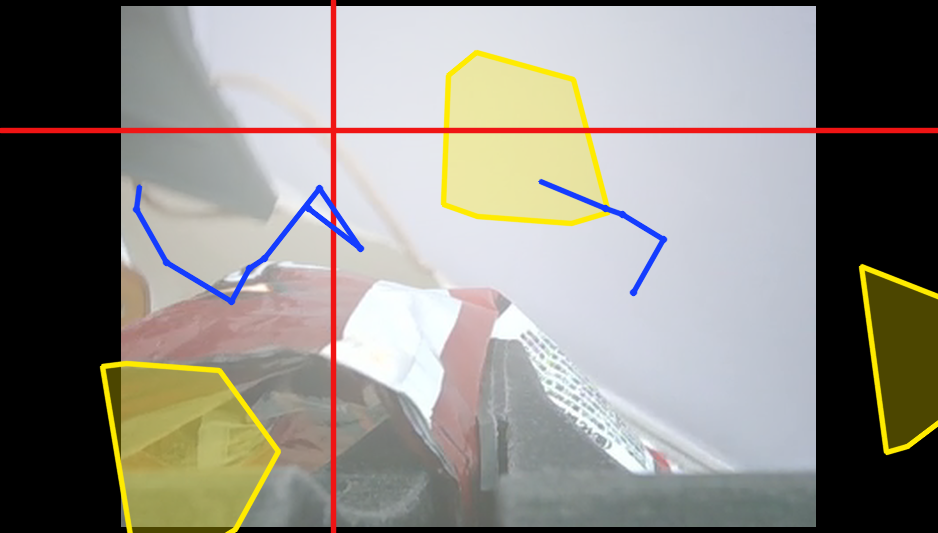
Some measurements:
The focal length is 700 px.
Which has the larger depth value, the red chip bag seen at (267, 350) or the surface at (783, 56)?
The surface at (783, 56)
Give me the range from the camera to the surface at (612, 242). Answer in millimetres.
About 657 mm
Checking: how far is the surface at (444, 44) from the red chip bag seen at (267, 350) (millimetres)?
About 621 mm
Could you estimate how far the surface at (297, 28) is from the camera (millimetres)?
About 765 mm
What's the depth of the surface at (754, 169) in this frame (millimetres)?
About 559 mm
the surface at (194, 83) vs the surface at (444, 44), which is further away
The surface at (444, 44)
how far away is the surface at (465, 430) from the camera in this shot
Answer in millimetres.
About 92 mm
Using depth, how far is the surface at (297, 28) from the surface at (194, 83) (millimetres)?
About 535 mm
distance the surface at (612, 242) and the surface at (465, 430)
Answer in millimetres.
About 582 mm
